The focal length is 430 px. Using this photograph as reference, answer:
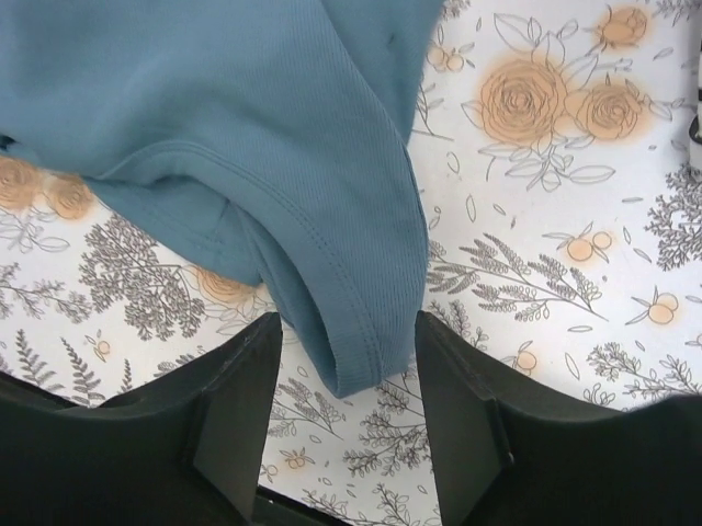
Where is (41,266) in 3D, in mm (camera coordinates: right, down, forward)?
(-184, -1, 253)

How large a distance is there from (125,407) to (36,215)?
0.242 m

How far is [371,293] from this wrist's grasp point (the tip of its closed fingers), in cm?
4.4

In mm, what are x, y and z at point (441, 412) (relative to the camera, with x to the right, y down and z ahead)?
(21, 34, 102)

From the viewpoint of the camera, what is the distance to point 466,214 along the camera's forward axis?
0.215 m

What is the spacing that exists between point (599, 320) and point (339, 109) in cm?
15.7

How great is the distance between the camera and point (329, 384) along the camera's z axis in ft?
0.674

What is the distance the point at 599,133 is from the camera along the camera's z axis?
20.5 cm

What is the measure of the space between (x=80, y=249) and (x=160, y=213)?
60mm

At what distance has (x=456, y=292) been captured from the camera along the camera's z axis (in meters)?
0.217

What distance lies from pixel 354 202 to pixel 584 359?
0.444ft

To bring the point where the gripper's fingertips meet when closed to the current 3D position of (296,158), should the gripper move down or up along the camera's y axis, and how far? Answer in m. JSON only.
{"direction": "up", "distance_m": 0.067}

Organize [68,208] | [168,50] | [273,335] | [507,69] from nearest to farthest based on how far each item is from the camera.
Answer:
[273,335] → [168,50] → [507,69] → [68,208]

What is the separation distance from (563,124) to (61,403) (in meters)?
0.316

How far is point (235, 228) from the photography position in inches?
8.78

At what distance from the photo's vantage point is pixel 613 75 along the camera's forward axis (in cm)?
20.3

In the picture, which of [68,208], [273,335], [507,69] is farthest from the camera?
[68,208]

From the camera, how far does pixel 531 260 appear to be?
0.211 m

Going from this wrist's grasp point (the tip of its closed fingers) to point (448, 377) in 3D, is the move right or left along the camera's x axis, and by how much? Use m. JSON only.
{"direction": "right", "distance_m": 0.023}

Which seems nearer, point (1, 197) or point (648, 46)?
point (648, 46)

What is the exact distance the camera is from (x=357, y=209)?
7.54 inches

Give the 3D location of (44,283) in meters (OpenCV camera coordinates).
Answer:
(-0.182, 0.009, 0.252)

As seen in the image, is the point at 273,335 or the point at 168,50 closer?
the point at 273,335

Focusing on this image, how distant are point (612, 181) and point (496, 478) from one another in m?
0.190

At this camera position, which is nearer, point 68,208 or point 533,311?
point 533,311

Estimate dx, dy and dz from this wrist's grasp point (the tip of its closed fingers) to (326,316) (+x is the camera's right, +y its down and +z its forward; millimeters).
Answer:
(-10, 2, 41)

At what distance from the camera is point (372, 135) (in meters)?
0.179
